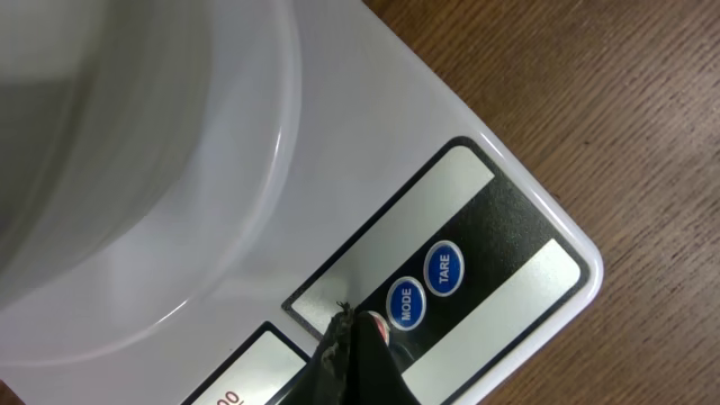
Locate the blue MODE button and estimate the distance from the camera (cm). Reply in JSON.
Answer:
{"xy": [406, 303], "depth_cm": 10.2}

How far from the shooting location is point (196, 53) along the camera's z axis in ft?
0.27

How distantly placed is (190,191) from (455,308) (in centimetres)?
7.6

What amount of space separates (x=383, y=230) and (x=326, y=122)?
1.28 inches

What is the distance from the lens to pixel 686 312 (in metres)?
0.11

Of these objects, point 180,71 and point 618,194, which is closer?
point 180,71

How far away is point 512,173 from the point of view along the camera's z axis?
0.10 metres

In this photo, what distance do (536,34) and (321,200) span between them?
0.281 ft

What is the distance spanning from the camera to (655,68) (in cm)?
11.2

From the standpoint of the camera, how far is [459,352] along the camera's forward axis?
0.342 ft

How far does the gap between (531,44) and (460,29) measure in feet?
0.07

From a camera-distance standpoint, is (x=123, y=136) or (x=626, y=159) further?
(x=626, y=159)

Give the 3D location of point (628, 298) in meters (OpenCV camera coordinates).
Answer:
(0.086, 0.031, 0.115)

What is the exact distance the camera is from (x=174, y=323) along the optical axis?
10.3 centimetres

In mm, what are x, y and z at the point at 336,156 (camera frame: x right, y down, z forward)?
(-6, -12, 98)

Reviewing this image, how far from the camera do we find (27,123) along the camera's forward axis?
0.281 feet

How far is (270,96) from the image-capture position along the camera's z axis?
0.09 metres

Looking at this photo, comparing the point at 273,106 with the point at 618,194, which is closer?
the point at 273,106

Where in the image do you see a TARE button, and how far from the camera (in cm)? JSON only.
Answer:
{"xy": [446, 270], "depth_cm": 10.1}
